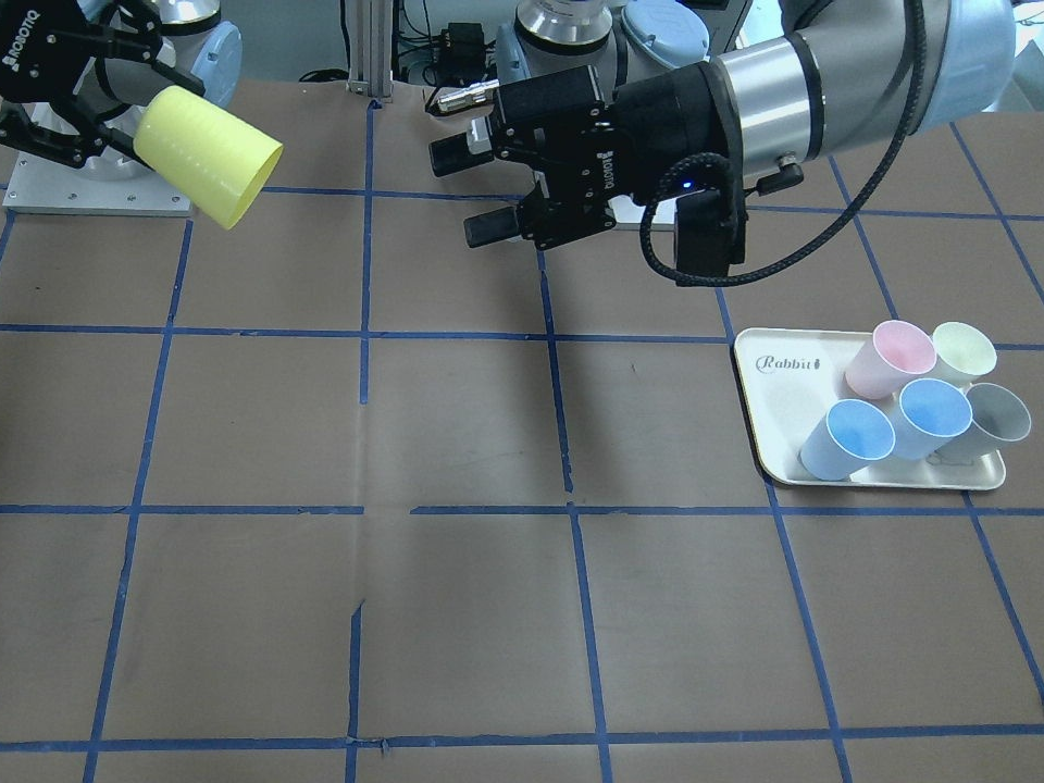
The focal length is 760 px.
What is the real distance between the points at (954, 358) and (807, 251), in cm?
23.9
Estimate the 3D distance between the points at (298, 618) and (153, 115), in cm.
50.7
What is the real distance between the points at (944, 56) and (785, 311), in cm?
64.9
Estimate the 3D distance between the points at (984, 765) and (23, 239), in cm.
126.8
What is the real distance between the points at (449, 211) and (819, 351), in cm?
53.0
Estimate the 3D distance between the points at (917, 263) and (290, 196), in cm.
89.4
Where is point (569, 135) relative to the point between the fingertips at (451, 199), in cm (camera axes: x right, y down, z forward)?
6.8, -2.4, -5.4
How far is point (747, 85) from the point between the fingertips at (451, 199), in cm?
18.8
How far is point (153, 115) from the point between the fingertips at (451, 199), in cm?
20.8
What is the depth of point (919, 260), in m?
1.081
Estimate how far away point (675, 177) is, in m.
0.458
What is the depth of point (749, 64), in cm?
43.3
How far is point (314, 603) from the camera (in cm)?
79.7
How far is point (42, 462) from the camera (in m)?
0.862
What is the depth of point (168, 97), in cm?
51.1
